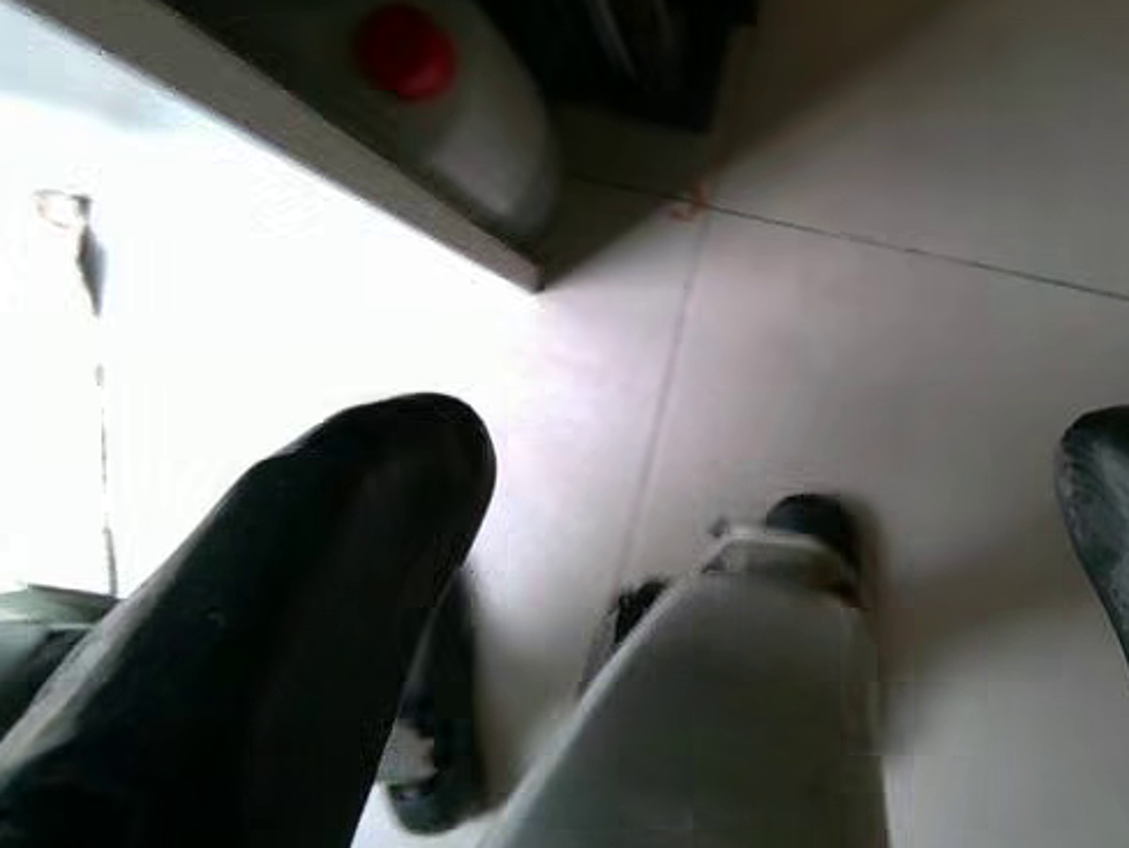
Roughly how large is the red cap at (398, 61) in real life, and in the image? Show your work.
Physical size ≈ 4.1 cm
Endpoints: (376, 84), (435, 25)
Size in the image = √((435 - 376)² + (84 - 25)²) = 83 px
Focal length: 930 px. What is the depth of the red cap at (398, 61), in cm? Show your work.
Distance = focal length · physical size / size in the image = 930 · 4.1 / 83 = 45.9 cm
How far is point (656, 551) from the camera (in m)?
0.64
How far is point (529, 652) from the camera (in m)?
0.64
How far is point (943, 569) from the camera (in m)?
0.63
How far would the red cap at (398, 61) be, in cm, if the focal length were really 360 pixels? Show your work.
Distance = focal length · physical size / size in the image = 360 · 4.1 / 83 = 17.8 cm
